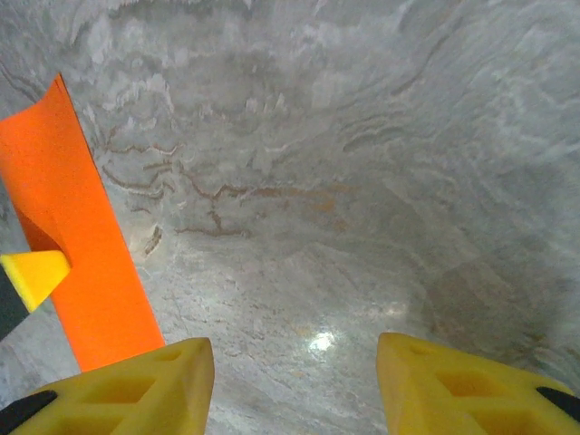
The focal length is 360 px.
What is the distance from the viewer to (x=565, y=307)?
0.246ft

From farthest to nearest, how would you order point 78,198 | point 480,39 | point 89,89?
1. point 78,198
2. point 89,89
3. point 480,39

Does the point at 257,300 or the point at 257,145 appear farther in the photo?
the point at 257,300

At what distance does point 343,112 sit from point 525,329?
0.224 feet

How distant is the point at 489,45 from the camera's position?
0.231 feet

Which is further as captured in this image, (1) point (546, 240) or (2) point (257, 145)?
(2) point (257, 145)

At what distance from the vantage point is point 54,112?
7.77 inches

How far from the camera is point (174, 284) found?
0.563 feet

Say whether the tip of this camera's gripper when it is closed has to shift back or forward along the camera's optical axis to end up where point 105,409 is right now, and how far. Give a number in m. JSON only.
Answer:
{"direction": "back", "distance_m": 0.034}

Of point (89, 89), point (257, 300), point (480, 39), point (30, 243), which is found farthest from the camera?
point (30, 243)

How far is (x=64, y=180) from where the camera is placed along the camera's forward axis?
21.2cm

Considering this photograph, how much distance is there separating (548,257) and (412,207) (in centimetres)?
3.0

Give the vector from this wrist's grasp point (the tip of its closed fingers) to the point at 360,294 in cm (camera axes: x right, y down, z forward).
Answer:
(2.0, -1.2, 1.3)

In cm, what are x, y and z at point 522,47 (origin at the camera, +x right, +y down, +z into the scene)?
(4.5, -3.3, 6.7)

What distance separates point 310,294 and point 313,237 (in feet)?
0.07

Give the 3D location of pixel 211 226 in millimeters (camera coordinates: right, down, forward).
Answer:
(-32, 3, 141)

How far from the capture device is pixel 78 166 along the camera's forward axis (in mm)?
199

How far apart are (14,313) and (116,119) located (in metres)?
0.12

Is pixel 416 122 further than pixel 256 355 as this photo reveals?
No

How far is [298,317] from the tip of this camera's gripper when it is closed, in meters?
0.03

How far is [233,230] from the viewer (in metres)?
0.13

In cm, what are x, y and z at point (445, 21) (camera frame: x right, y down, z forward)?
(3.3, -4.2, 7.4)

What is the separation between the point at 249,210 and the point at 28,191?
21.4 cm

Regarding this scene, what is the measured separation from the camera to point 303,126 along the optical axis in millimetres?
102

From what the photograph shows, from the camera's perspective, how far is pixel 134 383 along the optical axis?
72 millimetres

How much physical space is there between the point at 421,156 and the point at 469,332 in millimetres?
46

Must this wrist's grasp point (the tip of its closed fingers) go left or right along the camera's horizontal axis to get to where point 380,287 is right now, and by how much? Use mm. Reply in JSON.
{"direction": "right", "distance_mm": 25}
